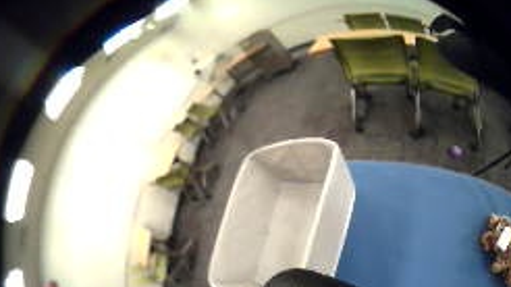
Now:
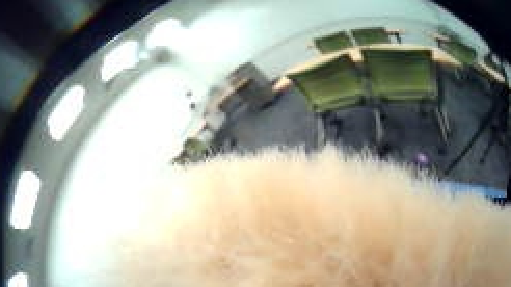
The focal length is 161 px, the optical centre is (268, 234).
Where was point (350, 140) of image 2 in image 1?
[381, 117]
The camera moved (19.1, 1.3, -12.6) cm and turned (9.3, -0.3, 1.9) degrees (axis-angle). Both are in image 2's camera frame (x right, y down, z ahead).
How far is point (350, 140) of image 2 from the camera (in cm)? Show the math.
In image 1: (381, 117)
Lens distortion: too large to triangulate
Estimated depth ~ 127.6 cm
